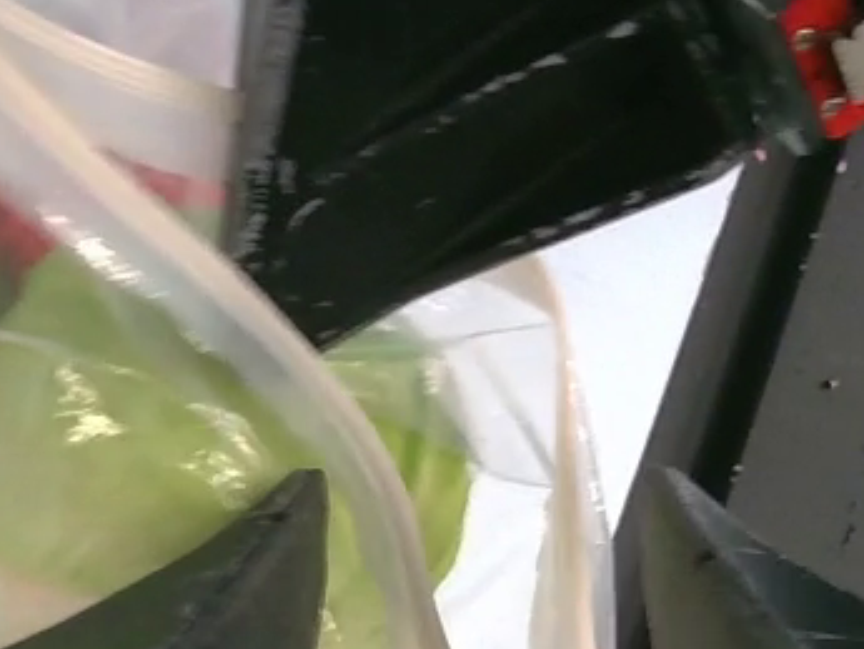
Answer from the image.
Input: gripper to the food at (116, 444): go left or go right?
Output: left
